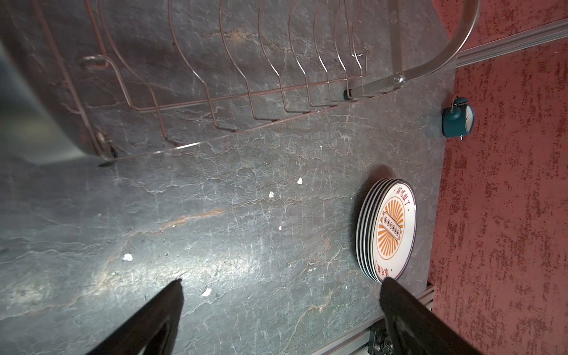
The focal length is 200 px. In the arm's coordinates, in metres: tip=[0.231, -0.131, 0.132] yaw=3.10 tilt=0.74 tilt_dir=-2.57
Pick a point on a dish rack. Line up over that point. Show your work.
Dish rack: pixel (308, 98)
Where the gripper would land: (201, 225)
Offset right in the picture: about 0.140 m
Offset up in the picture: about 0.137 m
Picture right, in the arm's axes = (cos(yaw), sin(yaw)) = (cos(3.10), sin(3.10)) = (-0.999, 0.042)
Picture up, in the arm's axes = (-sin(yaw), cos(yaw)) = (-0.042, -0.999)
Move = offset right * picture right + offset up * picture up = 0.140 * (-0.999, 0.042) + 0.137 * (-0.042, -0.999) = (-0.146, -0.131) m
Goal = tip + move = (0.231, -0.131) + (-0.146, -0.131) = (0.085, -0.262) m
Length of the move = sqrt((-0.146)^2 + (-0.131)^2) = 0.196 m
Lined up before the move (within 0.02 m)? 0.196 >= 0.02, so no
